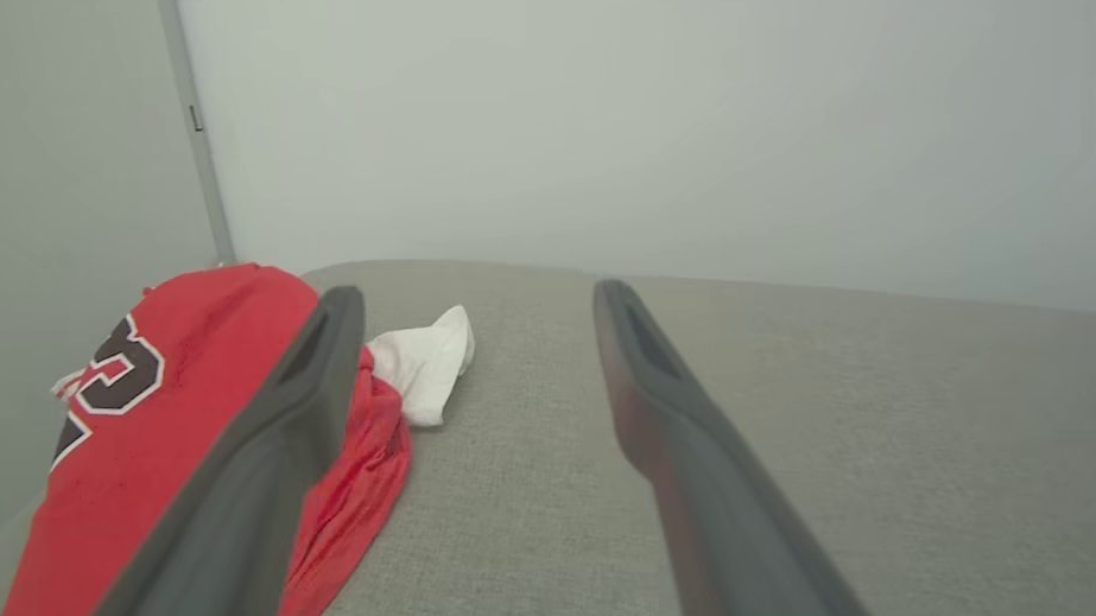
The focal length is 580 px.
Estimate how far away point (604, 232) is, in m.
0.72
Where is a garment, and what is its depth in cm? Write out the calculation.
Position in the image: (425, 356)
Endpoints: (394, 386), (472, 355)
Span in pixels = sqrt((472 - 394)**2 + (386 - 355)**2) = 84 px
Real span ~ 5.0 cm
Distance = focal length * real span / span in pixels = 580 * 5.0 / 84 = 34.5 cm
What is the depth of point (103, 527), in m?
0.27
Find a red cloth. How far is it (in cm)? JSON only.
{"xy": [188, 356], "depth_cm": 34.2}
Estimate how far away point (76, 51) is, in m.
0.61
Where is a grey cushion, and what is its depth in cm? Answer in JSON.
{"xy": [1011, 451], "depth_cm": 29.9}
